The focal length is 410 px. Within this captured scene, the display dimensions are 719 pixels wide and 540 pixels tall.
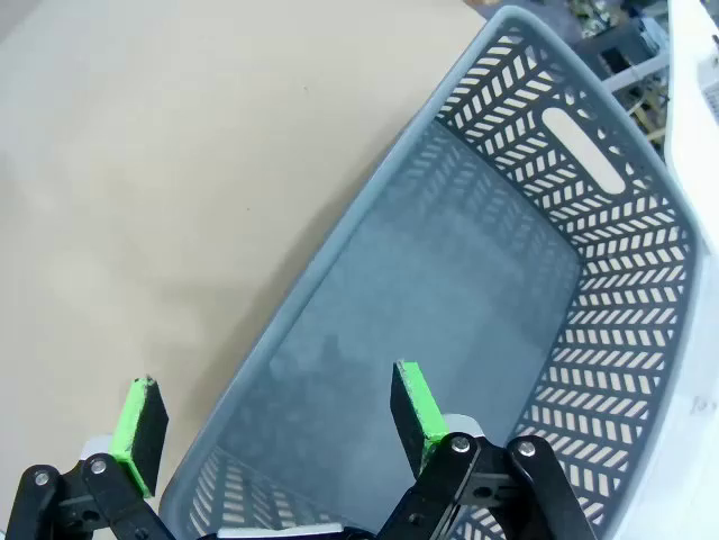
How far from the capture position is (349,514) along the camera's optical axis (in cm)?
24.5

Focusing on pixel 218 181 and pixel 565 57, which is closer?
pixel 565 57

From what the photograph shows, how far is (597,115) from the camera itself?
213 mm

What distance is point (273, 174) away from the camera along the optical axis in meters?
0.255

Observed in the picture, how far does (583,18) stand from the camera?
184.0cm

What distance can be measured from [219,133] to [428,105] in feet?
0.505

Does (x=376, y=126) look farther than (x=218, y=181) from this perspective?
Yes

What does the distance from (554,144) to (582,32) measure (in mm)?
2407

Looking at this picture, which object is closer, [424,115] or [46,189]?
[424,115]

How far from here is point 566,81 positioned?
206 millimetres

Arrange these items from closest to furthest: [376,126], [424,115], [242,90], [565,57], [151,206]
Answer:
[424,115] → [565,57] → [151,206] → [242,90] → [376,126]

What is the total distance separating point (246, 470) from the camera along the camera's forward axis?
224 millimetres

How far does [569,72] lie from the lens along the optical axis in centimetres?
20.0

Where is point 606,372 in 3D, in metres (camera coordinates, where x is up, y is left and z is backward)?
(-0.066, -0.176, -0.250)

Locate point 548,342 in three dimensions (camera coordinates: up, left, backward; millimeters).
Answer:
(-51, -158, -312)

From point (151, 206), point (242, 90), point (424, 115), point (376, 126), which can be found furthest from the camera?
point (376, 126)

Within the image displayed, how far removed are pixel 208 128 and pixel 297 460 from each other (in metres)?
0.220

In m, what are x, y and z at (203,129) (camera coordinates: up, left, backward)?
(0.098, 0.101, -0.243)

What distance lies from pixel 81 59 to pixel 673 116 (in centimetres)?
77.2

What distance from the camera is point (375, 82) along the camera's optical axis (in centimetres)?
28.7

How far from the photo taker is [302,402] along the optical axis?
0.244 metres

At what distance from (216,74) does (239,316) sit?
6.54 inches

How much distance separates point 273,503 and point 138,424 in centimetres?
13.4
